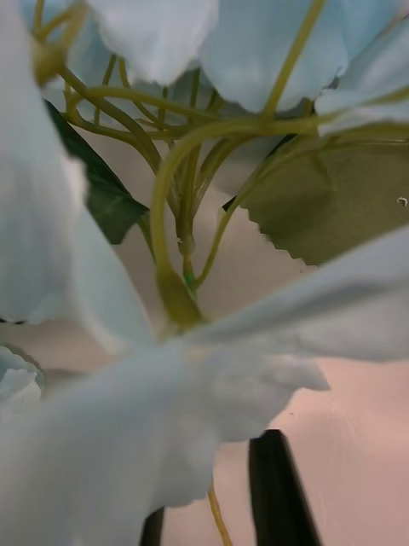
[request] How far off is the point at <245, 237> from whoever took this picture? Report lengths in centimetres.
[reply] The z-distance from the camera to the point at <245, 237> is 12.0 centimetres.
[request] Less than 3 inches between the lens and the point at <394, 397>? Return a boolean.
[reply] false
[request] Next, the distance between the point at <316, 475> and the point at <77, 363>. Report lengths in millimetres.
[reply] The straight-line distance between the point at <316, 475> and the point at <77, 363> is 105 millimetres.
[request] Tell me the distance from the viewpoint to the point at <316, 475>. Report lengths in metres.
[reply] The z-distance from the camera to the point at <316, 475> is 0.129 metres.
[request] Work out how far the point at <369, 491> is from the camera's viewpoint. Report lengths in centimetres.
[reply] From where the picture was taken, the point at <369, 491> is about 12.7 centimetres away.
